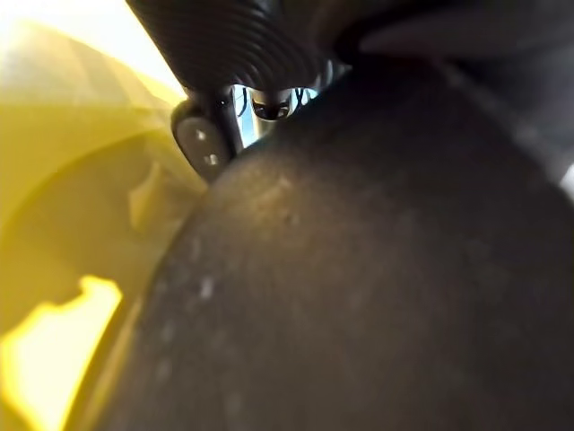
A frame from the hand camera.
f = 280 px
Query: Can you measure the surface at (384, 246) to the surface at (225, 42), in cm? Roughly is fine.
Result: Somewhere around 6cm.
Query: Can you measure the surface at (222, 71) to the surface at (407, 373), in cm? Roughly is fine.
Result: Somewhere around 8cm.
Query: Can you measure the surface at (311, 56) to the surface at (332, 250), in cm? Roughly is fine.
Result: Somewhere around 5cm.
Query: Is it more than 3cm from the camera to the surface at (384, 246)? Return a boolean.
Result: True
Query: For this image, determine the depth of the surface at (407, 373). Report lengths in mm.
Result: I'd say 36mm.
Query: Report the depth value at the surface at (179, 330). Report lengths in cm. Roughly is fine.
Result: Roughly 5cm from the viewpoint.
